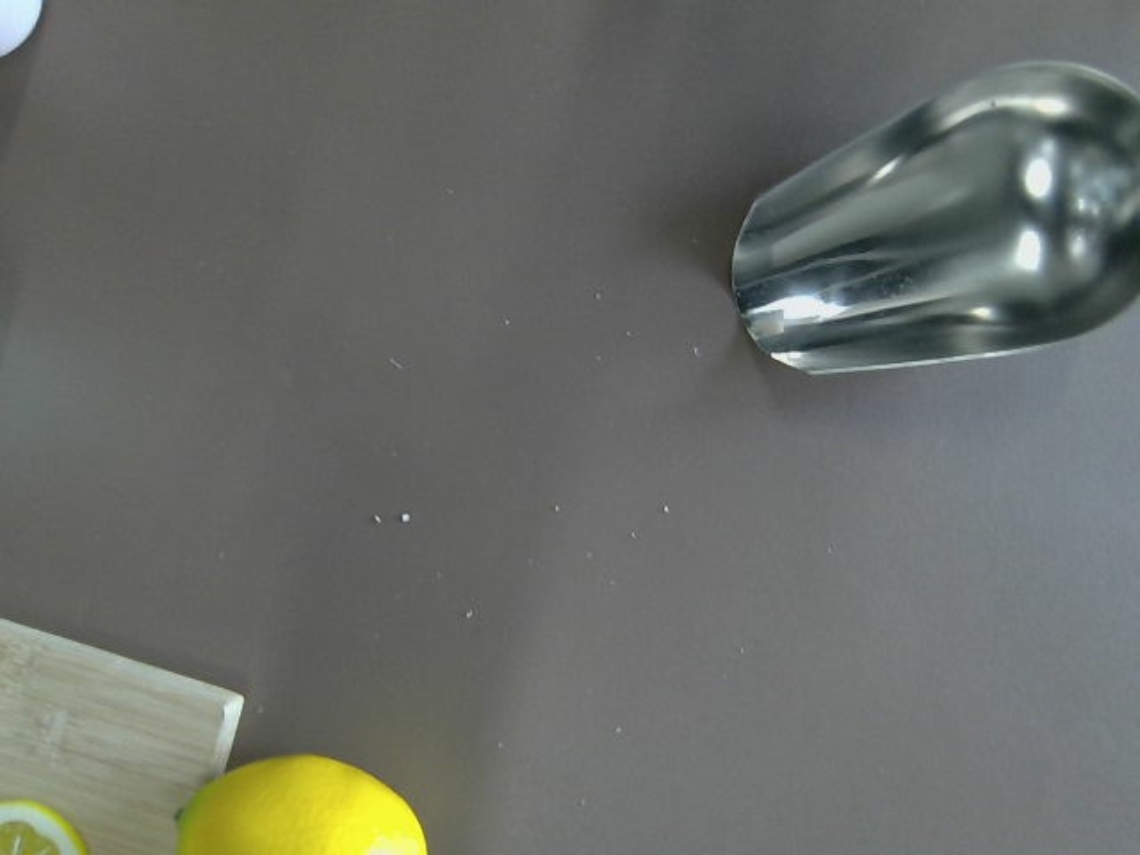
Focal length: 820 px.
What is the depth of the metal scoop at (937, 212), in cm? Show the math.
Actual span ≈ 9.4 cm
Endpoints: (925, 103), (954, 361)
Apparent span = √((954 - 925)² + (361 - 103)²) = 260 px
Depth = focal length · actual span / apparent span = 820 · 9.4 / 260 = 29.6 cm
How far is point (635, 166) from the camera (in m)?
0.332
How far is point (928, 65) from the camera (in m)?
0.331
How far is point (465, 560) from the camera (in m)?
0.330
